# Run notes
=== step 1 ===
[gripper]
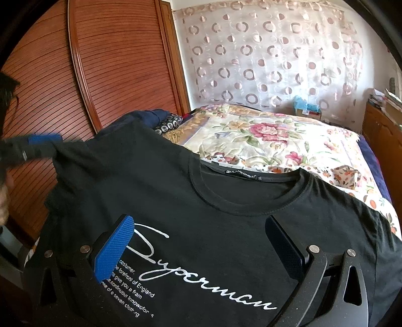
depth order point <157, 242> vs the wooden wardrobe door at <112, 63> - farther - The wooden wardrobe door at <112, 63>.
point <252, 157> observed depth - 0.718 meters.
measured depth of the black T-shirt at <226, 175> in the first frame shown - 0.241 meters.
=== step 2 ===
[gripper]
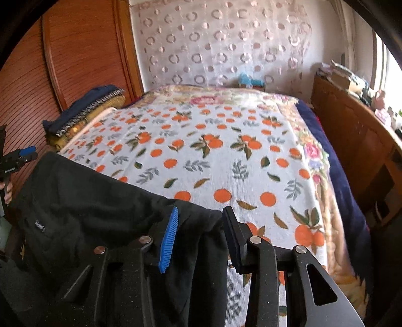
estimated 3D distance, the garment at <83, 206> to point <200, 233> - 0.162 meters.
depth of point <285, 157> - 0.223 meters.
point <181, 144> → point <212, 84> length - 1.996 meters.
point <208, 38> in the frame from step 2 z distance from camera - 1.433 meters.
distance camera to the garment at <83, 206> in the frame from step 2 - 0.173 meters.
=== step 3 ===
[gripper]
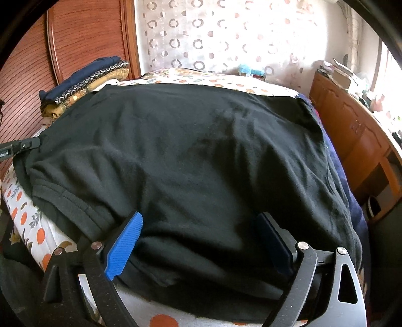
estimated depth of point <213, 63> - 1.718 meters.
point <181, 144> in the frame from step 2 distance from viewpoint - 0.268 meters.
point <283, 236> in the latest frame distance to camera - 0.077 meters.
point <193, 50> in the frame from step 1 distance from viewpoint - 1.601 meters.
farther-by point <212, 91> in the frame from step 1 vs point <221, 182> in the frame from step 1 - 1.646 meters.
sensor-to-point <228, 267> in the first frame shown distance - 0.137 meters.
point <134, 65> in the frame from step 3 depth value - 1.128 meters.
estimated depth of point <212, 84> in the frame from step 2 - 1.890 meters.
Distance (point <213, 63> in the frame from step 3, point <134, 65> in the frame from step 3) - 1.087 meters.
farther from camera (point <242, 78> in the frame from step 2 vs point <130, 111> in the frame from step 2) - Point <242, 78> in the frame from step 2.
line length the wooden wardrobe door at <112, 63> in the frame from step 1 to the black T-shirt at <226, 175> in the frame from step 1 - 0.856 meters.
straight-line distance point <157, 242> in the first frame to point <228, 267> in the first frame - 0.084 meters.
